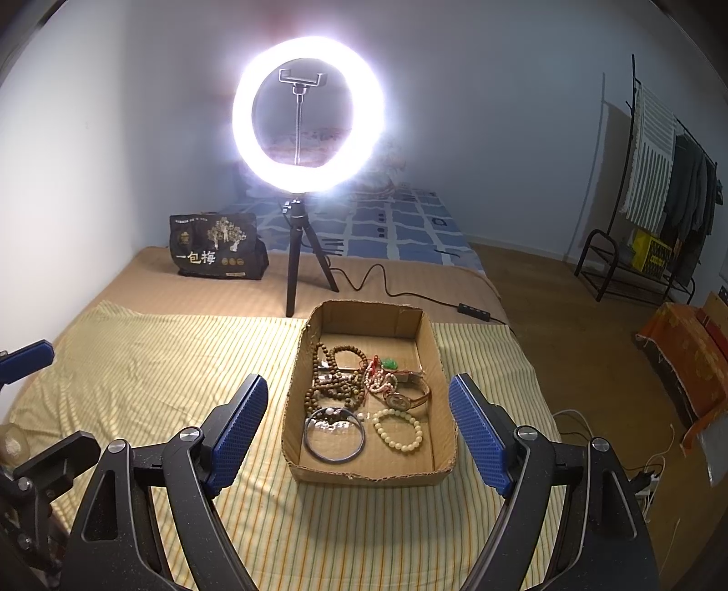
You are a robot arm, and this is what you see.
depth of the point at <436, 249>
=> It's 31.6 in away.
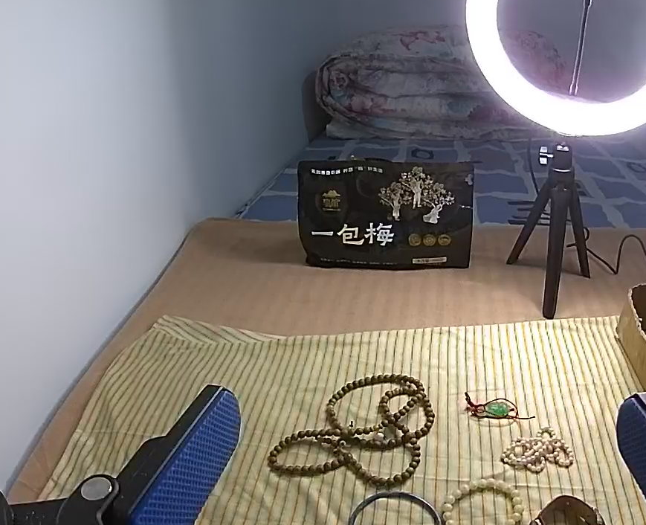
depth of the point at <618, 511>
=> It's 10.2 in away.
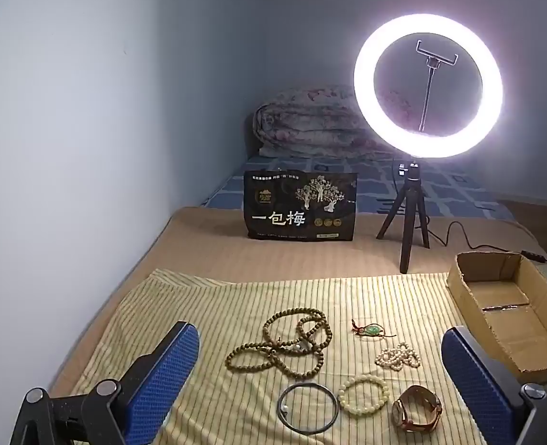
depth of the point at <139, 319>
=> It's 16.7 in away.
